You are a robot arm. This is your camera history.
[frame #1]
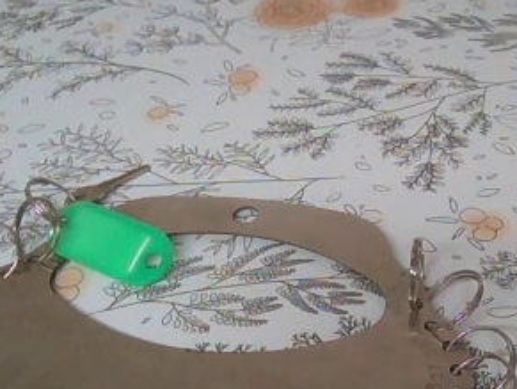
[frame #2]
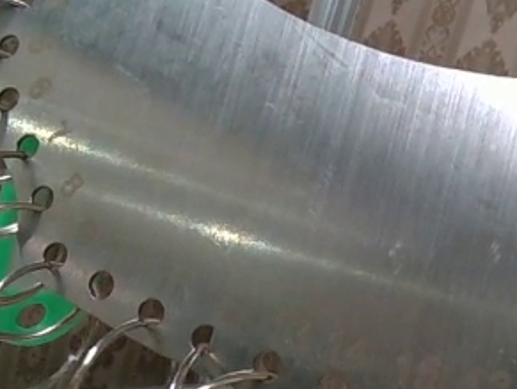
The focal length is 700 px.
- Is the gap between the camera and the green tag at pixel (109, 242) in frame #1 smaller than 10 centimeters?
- no
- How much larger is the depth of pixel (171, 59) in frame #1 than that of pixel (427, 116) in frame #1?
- ~6.1 centimeters
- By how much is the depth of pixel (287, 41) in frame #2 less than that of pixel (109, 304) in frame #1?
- 13.6 centimeters
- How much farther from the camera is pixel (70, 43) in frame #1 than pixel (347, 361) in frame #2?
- 29.1 centimeters
